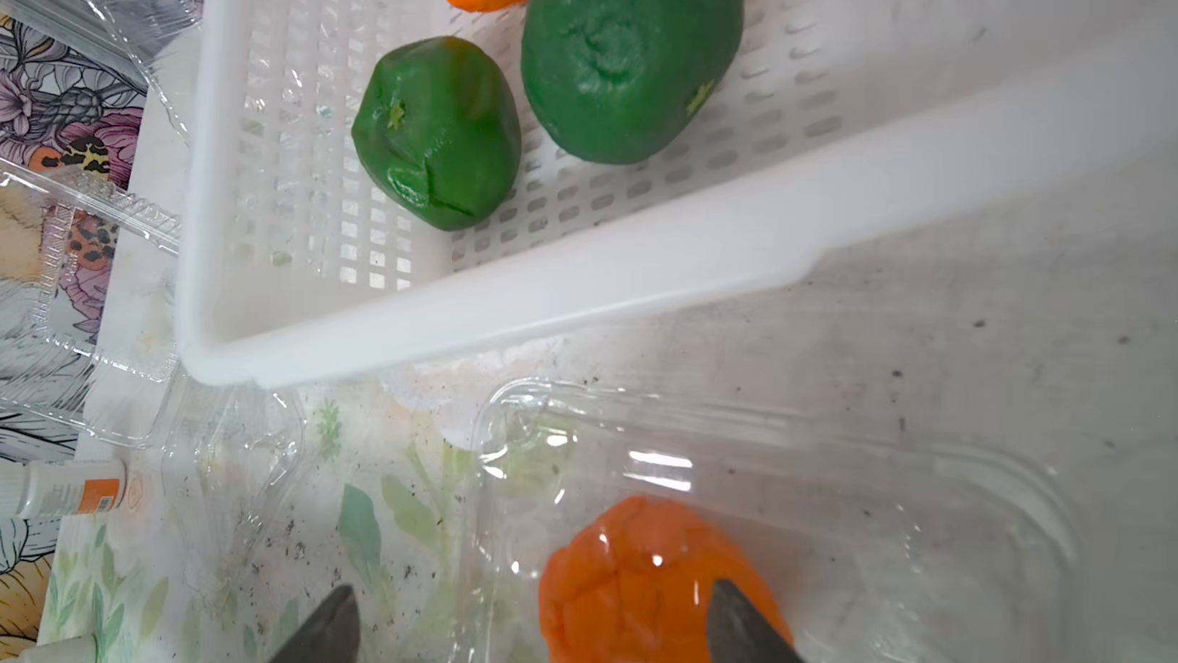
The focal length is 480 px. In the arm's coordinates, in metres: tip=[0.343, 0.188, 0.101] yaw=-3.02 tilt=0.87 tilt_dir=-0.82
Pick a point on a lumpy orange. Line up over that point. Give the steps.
Lumpy orange: at (630, 580)
Spot straight below the gripper: (641, 550)
Gap right in the image ≈ -0.003 m
Gap up in the image ≈ -0.008 m
Image right, in the arm's axes = (cos(yaw), sin(yaw)) = (cos(-3.02), sin(-3.02)) = (-0.993, -0.121)
Image up, in the arm's axes = (-sin(yaw), cos(yaw)) = (0.121, -0.993)
Move = gap right × image right + gap up × image up = -0.003 × (-0.993, -0.121) + (-0.008) × (0.121, -0.993) = (0.002, 0.008) m
New position = tip + move = (0.343, 0.188) + (0.002, 0.008) = (0.345, 0.196) m
Distance to move = √(0.002² + 0.008²) = 0.008 m
Lined up before the move (within 0.02 m)? 0.008 < 0.02, so yes
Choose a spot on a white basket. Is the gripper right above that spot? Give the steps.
White basket: at (898, 17)
Spot straight below the gripper: (641, 550)
Gap right in the image ≈ 0.078 m
Gap up in the image ≈ 0.153 m
Image right, in the arm's axes = (cos(yaw), sin(yaw)) = (cos(-3.02), sin(-3.02)) = (-0.993, -0.121)
Image up, in the arm's axes = (-sin(yaw), cos(yaw)) = (0.121, -0.993)
Move = gap right × image right + gap up × image up = 0.078 × (-0.993, -0.121) + 0.153 × (0.121, -0.993) = (-0.059, -0.161) m
New position = tip + move = (0.343, 0.188) + (-0.059, -0.161) = (0.284, 0.027) m
Distance to move = √((-0.059)² + (-0.161)²) = 0.171 m
Lined up (within 0.02 m)? 0.171 ≥ 0.02, so no
